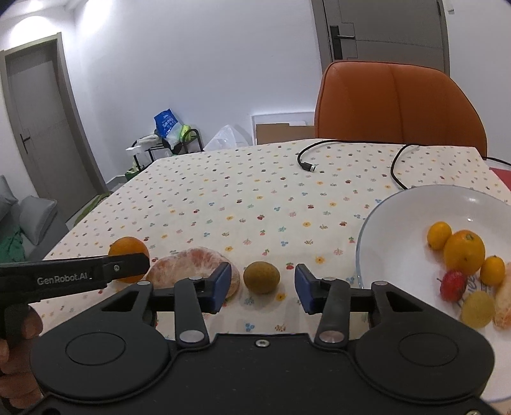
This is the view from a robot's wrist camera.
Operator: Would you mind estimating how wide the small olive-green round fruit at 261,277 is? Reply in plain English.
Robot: Probably around 0.027 meters.
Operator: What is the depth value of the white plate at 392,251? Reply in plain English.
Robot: Around 0.164 meters.
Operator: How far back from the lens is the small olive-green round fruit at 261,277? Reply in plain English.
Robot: Approximately 0.169 meters.
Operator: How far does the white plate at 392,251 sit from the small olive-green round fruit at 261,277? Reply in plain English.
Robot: Close to 0.103 meters.
